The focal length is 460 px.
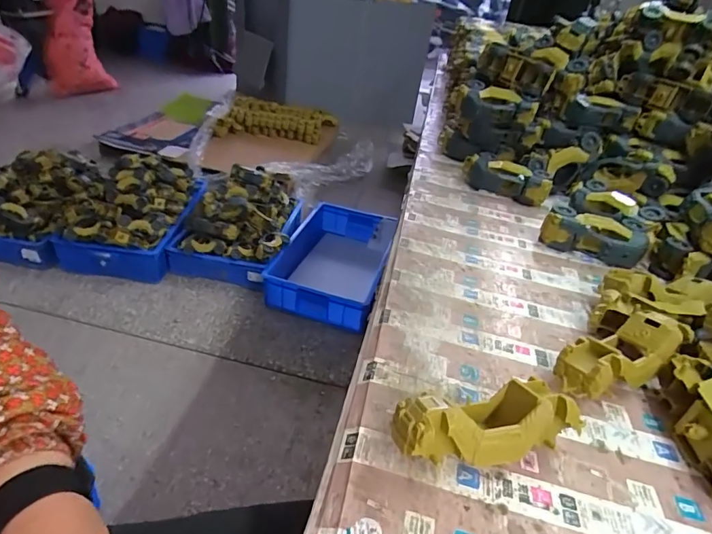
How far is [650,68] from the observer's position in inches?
43.17

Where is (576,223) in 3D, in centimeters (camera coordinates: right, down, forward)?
(36.6, -7.3, 78.5)

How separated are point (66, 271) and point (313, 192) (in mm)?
1372

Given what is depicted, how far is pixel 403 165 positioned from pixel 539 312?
2.330 meters

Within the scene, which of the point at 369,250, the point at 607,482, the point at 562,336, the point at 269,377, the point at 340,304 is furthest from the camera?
the point at 369,250

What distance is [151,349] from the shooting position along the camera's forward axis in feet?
4.609

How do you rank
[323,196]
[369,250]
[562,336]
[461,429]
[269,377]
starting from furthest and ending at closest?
[323,196], [369,250], [269,377], [562,336], [461,429]

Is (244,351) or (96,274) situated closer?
(244,351)

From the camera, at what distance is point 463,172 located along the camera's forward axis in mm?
1019

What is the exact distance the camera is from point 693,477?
1.457ft

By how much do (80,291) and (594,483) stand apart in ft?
5.573

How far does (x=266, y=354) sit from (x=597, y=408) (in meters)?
1.112

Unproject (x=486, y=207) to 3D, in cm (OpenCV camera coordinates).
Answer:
(25.3, -11.6, 90.5)

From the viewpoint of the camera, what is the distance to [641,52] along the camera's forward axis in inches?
43.10

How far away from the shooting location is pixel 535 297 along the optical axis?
668mm

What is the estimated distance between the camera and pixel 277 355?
147.0 cm

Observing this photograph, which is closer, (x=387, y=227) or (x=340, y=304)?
(x=340, y=304)

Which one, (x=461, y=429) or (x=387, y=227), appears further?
(x=387, y=227)

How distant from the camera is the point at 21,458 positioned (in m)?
0.258

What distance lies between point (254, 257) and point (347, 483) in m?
1.372

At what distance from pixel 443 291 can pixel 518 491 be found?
0.293 m

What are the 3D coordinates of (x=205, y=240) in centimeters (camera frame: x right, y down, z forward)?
(-57.0, -10.1, 169.1)

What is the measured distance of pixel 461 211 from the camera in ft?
2.871
